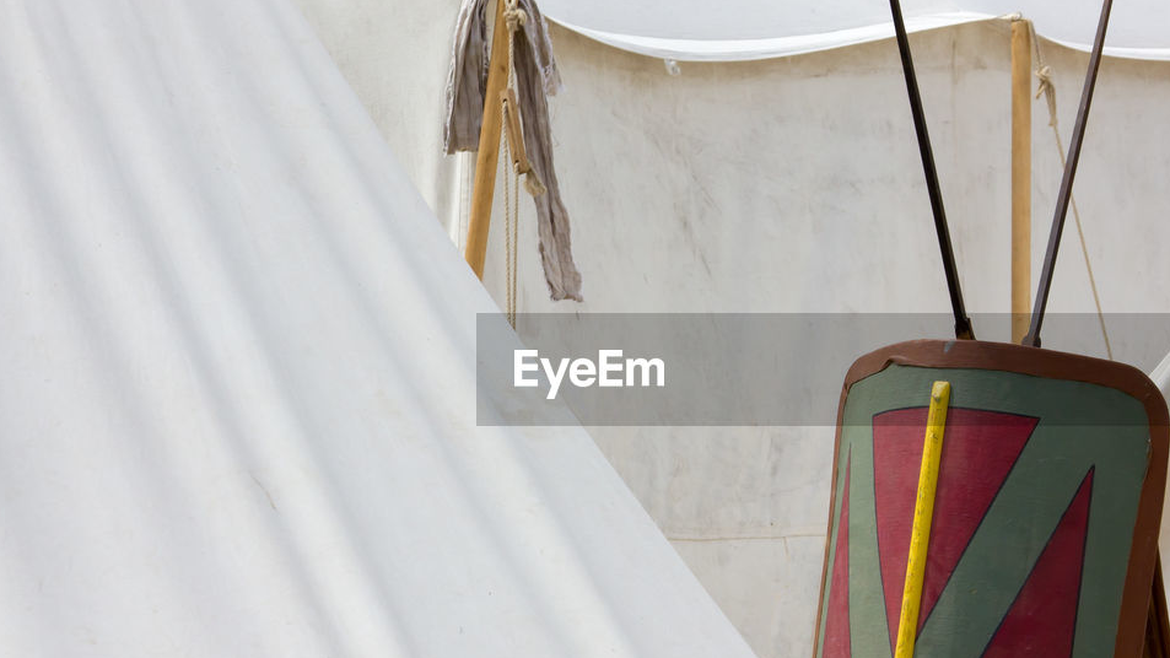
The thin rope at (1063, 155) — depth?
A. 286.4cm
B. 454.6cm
B
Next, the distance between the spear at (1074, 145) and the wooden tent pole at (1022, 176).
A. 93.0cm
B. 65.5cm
B
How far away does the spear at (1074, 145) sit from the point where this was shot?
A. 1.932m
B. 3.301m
B
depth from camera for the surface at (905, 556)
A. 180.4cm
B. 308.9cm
B
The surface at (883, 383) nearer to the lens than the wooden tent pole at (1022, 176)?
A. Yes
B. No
A
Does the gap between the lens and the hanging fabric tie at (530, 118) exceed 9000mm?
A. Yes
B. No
B
